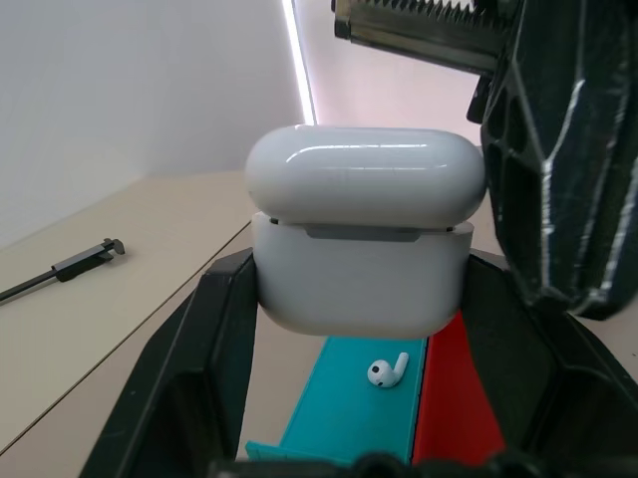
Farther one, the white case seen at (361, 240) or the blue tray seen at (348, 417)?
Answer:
blue tray
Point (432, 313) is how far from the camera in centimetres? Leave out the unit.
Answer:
8.7
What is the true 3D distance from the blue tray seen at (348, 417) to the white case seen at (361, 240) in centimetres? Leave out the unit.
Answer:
15.4
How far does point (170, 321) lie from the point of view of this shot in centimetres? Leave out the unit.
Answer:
6.8
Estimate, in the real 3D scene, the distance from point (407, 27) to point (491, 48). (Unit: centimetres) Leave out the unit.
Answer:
2.1
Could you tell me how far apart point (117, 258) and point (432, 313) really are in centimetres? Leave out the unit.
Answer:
44.5
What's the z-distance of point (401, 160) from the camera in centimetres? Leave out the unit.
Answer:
7.2
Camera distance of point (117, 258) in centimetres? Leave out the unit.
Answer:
45.0
